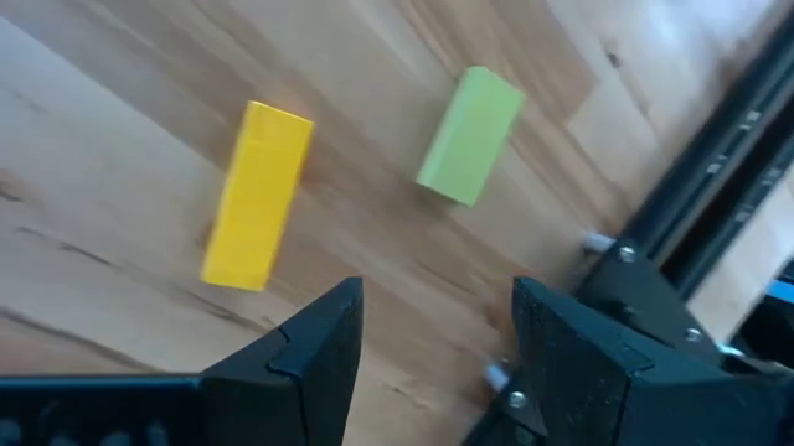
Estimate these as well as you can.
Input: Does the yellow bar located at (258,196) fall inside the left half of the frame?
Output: yes
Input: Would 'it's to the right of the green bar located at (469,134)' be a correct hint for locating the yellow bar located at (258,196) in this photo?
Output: no
